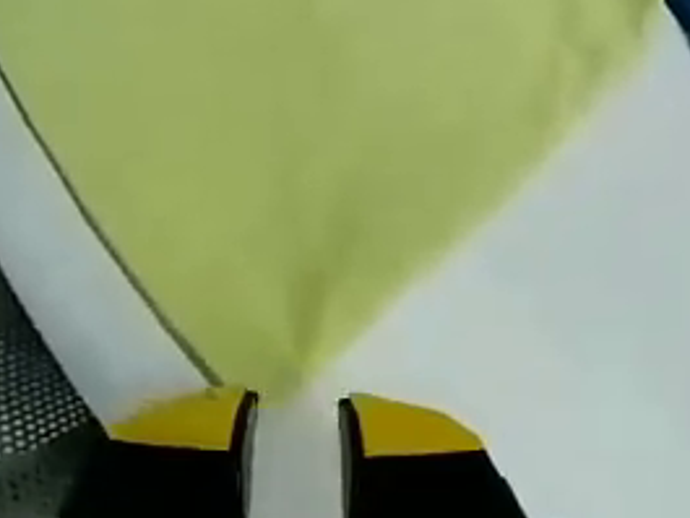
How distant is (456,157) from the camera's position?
16.3 cm

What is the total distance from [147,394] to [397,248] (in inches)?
3.13

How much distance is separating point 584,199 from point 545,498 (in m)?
0.097

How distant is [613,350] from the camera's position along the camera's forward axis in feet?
0.542

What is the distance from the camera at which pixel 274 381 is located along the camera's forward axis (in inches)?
5.70

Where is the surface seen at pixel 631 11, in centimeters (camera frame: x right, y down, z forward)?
(11.7, -9.0, 18.1)

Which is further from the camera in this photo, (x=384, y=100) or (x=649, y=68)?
(x=649, y=68)

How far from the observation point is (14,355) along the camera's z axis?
135mm

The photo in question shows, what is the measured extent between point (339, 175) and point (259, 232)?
0.093ft

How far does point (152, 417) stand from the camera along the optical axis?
98mm

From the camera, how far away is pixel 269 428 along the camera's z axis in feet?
0.469

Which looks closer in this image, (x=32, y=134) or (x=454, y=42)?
(x=32, y=134)

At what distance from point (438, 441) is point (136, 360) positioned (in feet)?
0.277

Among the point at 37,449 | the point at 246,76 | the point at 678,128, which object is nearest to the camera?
the point at 37,449

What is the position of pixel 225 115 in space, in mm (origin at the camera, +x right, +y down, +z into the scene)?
(-34, -41, 152)

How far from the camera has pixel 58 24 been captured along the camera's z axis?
5.74 inches

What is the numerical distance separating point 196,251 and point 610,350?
5.22 inches

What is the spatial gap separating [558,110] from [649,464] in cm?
12.8

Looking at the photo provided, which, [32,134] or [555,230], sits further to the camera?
[555,230]

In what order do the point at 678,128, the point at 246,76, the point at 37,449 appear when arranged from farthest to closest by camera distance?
the point at 678,128 > the point at 246,76 > the point at 37,449

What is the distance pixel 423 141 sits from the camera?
0.162m

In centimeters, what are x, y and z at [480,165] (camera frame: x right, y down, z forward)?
(4.2, -2.8, 16.4)

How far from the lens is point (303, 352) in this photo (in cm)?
14.7
